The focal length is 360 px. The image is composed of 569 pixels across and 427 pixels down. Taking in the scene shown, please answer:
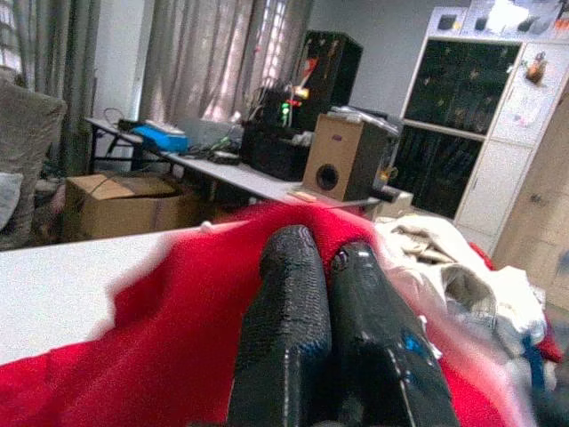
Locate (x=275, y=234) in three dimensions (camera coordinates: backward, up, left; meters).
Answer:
(-0.084, -0.004, 0.003)

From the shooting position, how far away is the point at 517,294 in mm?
646

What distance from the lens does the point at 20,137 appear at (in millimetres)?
1048

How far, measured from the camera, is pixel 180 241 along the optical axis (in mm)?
122

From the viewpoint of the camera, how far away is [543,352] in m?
0.630

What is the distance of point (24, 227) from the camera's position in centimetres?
103.5

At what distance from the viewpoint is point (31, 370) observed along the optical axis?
328 mm

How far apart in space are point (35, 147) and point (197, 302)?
121.0cm

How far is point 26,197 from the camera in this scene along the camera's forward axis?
3.353 ft

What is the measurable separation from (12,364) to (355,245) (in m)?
0.394

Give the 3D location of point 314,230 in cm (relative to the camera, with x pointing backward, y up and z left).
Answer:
(-8.8, -0.4, -0.7)

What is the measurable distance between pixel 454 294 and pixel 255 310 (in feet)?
2.287

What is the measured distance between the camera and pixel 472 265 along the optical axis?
2.255 feet

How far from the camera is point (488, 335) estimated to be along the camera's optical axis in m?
0.618

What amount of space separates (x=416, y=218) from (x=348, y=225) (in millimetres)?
774

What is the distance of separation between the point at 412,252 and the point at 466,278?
0.361ft

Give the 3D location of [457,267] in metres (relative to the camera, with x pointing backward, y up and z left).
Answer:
(-0.652, -0.095, -0.312)
